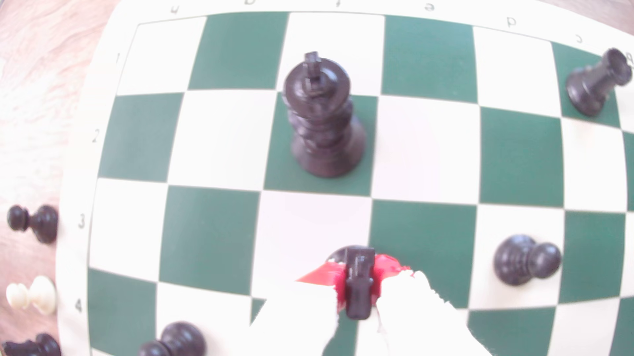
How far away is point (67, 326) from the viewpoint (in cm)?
12.7

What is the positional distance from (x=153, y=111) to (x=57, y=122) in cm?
5.4

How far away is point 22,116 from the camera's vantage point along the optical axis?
0.138 m

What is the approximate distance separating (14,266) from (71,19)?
0.125 metres

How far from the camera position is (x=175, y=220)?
0.425 feet

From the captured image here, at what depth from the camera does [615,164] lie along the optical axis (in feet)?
0.407

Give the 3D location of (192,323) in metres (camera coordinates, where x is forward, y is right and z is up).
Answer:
(0.125, -0.048, -0.047)

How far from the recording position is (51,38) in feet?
0.464

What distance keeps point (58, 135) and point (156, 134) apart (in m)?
0.055

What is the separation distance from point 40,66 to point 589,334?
0.274 m

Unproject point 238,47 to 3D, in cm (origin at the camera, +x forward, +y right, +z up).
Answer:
(13.6, -3.4, 5.0)

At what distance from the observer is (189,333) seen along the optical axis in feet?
0.393

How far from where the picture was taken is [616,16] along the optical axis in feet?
0.424

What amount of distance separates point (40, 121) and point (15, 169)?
2.9 cm

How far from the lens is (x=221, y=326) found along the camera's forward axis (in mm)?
125

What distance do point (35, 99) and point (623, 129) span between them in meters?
0.265

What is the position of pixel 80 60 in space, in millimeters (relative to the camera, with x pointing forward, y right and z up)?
(139, -113, 57)

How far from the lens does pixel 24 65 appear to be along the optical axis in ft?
0.463
